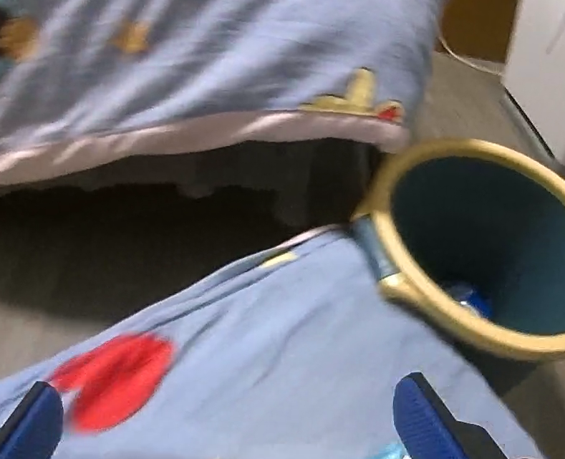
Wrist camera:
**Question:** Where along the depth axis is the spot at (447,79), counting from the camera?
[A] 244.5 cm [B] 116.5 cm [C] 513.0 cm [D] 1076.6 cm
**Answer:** B

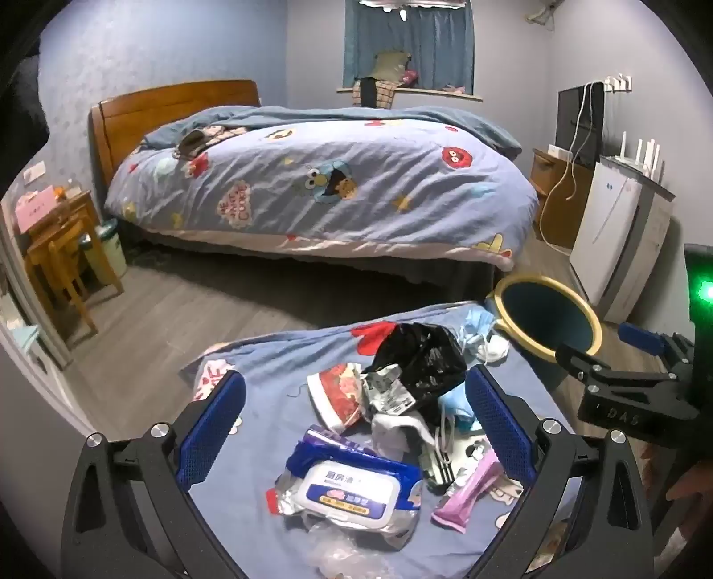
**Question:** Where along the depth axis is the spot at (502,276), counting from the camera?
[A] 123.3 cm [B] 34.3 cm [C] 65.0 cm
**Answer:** C

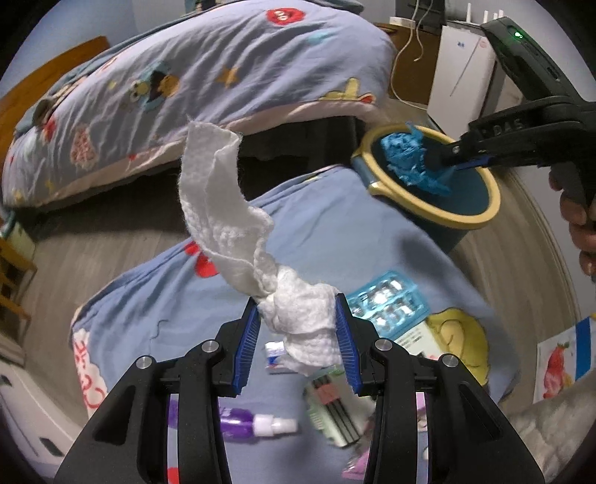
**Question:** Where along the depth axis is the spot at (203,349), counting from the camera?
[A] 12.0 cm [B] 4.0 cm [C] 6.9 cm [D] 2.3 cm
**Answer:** C

